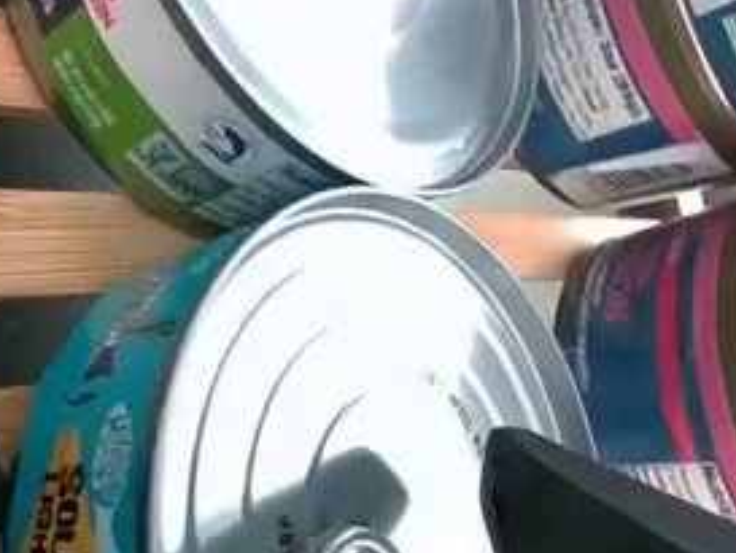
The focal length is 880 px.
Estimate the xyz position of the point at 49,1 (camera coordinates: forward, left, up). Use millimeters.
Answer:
(112, 41, 36)

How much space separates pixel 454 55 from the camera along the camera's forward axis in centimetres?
14.1

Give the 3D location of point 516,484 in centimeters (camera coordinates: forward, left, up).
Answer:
(10.3, -1.6, -2.3)

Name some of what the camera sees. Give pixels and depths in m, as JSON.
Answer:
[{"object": "green-labelled tin", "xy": [243, 9], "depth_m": 0.108}, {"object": "teal-and-yellow tin", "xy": [311, 524], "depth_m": 0.097}]

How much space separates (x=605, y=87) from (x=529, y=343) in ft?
0.26

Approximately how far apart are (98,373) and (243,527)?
0.02 meters

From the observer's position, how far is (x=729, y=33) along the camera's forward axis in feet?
0.60

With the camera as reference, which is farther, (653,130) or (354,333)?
(653,130)

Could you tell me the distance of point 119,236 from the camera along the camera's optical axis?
0.411ft

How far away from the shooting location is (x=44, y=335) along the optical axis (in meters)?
0.12

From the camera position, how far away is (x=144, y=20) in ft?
0.34

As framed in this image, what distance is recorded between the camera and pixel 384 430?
10.9 centimetres

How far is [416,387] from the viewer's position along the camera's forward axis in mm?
116

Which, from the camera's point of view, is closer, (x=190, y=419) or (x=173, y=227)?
(x=190, y=419)

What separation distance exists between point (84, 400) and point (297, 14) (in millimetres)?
56

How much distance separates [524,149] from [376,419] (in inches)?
4.65

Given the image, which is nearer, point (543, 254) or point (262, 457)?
point (262, 457)

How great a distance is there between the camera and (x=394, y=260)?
0.390ft
